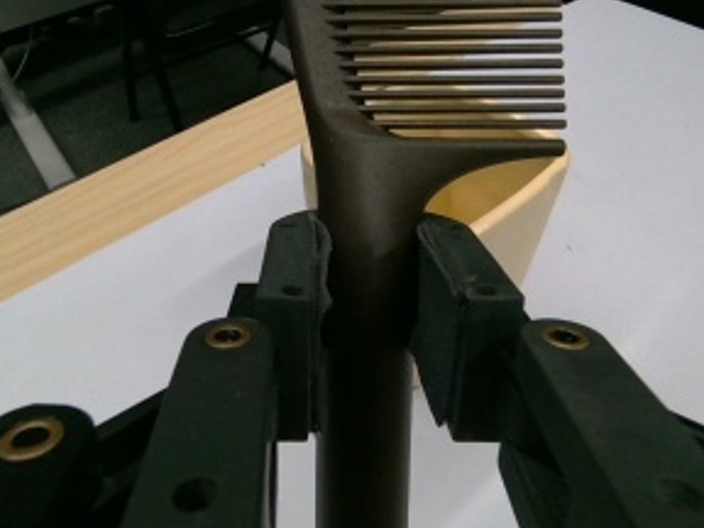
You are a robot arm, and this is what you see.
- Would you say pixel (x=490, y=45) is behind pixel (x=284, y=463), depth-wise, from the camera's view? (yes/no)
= No.
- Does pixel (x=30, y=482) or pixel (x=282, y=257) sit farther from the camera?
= pixel (x=282, y=257)
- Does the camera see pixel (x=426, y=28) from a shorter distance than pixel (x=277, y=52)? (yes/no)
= Yes.
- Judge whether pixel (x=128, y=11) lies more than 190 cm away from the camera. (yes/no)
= No.
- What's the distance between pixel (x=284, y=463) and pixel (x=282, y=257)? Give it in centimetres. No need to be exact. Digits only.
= 17
